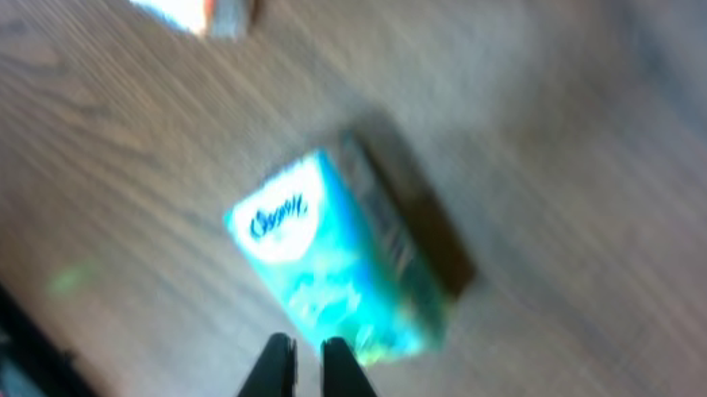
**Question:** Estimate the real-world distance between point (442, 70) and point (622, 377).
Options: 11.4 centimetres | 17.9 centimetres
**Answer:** 11.4 centimetres

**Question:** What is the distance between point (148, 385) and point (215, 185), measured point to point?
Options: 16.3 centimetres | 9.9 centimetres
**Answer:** 16.3 centimetres

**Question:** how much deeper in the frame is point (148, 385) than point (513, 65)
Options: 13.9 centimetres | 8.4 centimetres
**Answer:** 13.9 centimetres

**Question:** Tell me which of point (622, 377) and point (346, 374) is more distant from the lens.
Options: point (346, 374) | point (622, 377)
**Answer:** point (622, 377)

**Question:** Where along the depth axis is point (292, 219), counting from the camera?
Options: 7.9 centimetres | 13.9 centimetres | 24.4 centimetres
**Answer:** 13.9 centimetres

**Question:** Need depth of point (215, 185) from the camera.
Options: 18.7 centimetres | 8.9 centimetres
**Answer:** 18.7 centimetres

